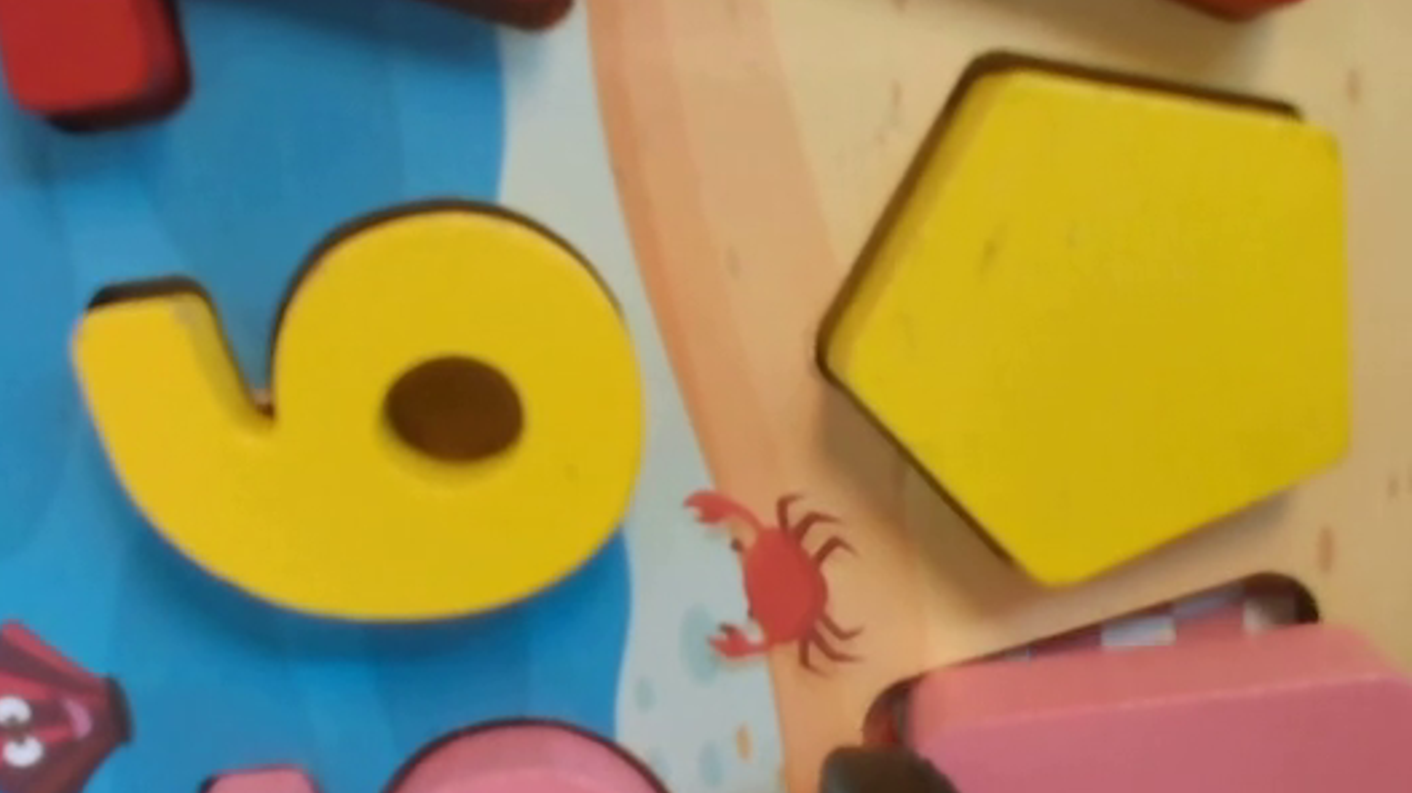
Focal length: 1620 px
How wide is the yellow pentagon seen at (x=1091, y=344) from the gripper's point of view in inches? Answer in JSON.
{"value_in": 1.4}
